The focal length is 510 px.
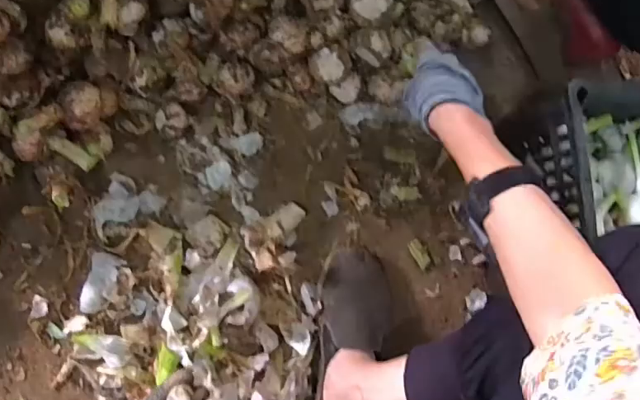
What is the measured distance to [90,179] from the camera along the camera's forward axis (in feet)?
1.847

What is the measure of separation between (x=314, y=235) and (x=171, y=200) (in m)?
0.186

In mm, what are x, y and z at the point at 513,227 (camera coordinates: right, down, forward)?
(151, 19, 373)

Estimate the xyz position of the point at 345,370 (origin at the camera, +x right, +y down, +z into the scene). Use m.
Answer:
(0.032, 0.193, 0.558)

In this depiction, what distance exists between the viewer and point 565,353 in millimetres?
285

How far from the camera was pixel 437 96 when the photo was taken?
457mm

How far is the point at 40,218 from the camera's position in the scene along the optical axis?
55.6 cm

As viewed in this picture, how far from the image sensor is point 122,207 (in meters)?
0.579

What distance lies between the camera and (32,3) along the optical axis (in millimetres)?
449

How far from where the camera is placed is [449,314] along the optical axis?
685 mm

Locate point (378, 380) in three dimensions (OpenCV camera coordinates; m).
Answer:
(0.067, 0.195, 0.525)

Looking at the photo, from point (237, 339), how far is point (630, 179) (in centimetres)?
54.7

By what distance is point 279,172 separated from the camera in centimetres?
64.0

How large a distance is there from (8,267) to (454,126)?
527 mm

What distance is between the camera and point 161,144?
60.8cm
